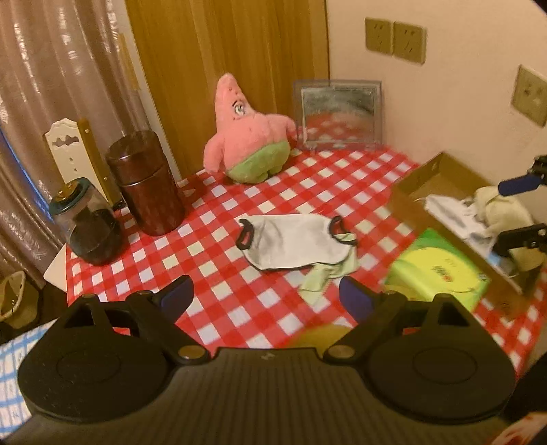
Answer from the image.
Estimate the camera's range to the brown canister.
39 cm.
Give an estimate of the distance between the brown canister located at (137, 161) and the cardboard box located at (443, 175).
65 cm.
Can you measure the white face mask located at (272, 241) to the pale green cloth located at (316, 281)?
10 cm.
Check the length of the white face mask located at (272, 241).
17 cm.
